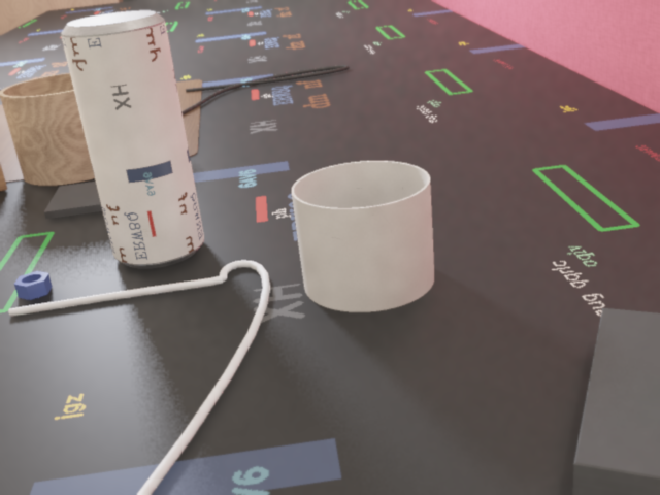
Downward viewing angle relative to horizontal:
24 deg
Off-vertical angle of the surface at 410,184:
0 deg
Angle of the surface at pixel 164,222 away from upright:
0 deg
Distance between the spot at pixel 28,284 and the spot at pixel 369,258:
18.9 cm
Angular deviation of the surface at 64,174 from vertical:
1 deg
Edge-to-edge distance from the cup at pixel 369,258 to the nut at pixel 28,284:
14.1 cm
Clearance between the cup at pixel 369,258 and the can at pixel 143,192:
7.5 cm
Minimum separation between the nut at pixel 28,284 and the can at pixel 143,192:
3.7 cm
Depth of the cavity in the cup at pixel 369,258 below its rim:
4.7 cm
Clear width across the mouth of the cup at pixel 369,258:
6.5 cm
